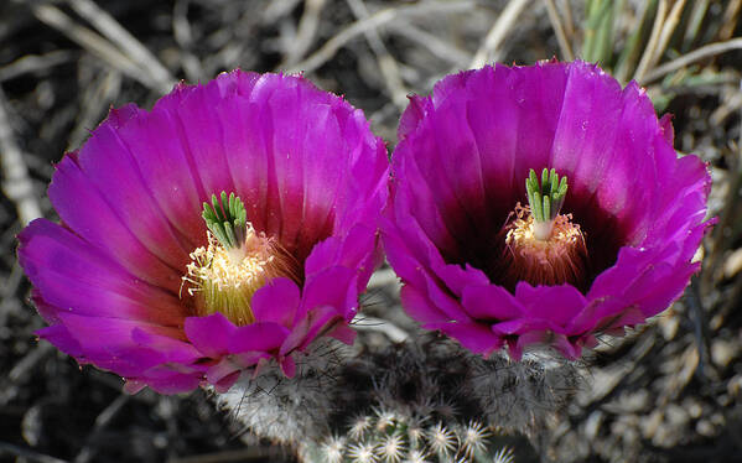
A string stretched from the flower center at (233, 263) to the spot at (519, 222) would measure 0.057 meters.
In camera coordinates, the spot at (193, 157) has a depth of 0.227 meters.
The photo places the flower center at (233, 263) at a depth of 0.225 meters.
